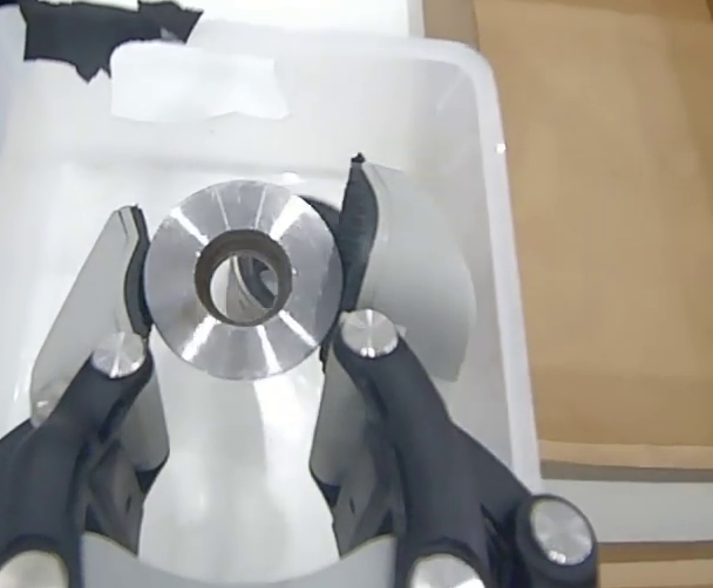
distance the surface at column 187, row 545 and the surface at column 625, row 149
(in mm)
305
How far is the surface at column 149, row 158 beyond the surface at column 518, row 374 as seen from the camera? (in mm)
87
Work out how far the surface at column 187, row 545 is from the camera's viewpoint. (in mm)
238
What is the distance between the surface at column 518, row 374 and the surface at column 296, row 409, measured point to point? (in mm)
113
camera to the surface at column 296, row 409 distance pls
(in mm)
262
